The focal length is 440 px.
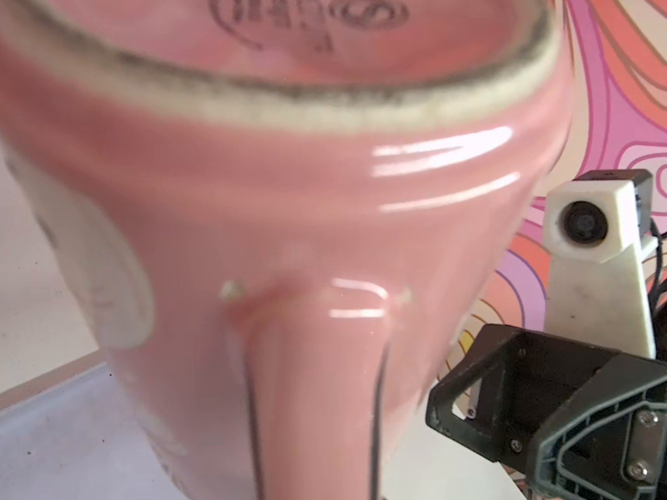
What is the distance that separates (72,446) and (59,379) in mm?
44

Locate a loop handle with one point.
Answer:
(320, 435)

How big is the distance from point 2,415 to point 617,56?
0.688 metres

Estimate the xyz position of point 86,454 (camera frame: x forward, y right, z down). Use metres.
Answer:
(0.265, -0.155, 0.121)

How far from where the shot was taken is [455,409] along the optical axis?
21.7cm

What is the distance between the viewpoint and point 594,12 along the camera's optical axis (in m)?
0.553

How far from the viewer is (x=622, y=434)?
0.182 metres

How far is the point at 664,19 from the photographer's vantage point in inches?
20.70

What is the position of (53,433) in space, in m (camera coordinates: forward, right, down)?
(0.260, -0.173, 0.107)

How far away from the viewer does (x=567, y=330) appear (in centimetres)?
23.3

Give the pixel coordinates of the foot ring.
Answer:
[271, 103]

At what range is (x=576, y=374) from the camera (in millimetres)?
209

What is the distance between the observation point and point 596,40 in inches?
21.90

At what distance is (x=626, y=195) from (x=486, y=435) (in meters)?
0.121

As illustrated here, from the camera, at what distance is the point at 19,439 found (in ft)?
0.807
